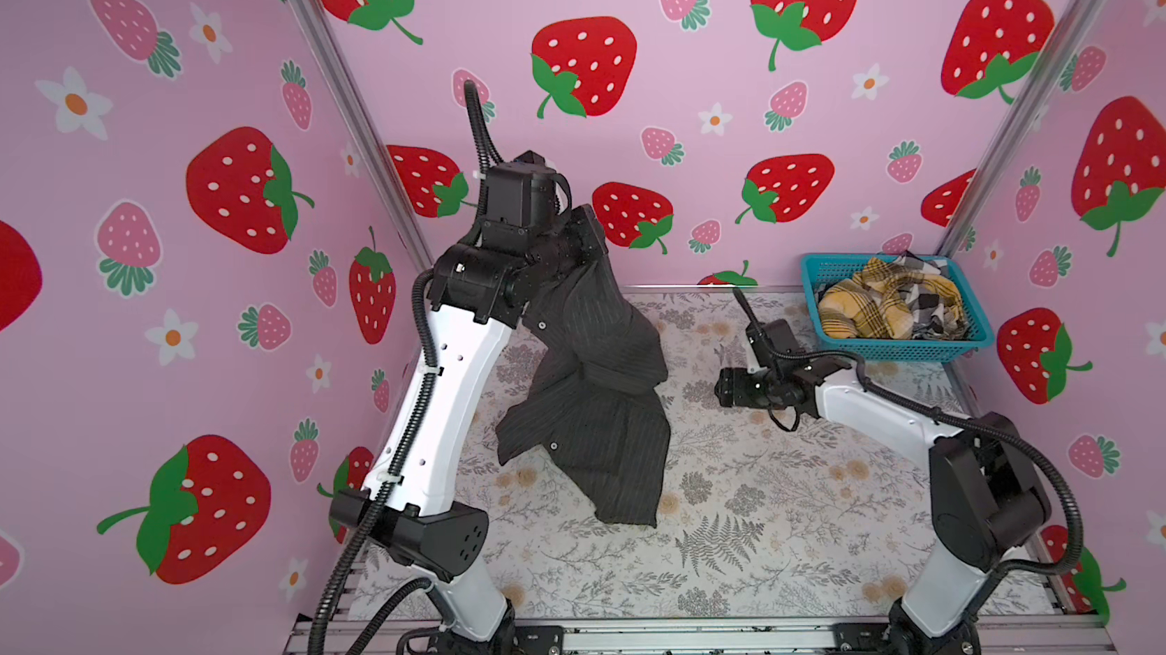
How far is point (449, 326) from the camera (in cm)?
45.6
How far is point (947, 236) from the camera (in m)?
1.14
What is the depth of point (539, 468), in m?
0.94
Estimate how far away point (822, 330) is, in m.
1.02
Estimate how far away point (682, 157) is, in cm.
101.7
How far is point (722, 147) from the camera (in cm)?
98.8
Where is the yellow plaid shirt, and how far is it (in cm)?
(902, 296), 108.5 cm
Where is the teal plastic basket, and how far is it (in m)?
(819, 269), 1.173 m
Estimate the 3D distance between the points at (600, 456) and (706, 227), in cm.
55.3
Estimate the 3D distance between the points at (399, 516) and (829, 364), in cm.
53.1
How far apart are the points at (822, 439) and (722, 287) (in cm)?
47.2
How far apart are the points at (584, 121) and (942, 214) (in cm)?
78.6
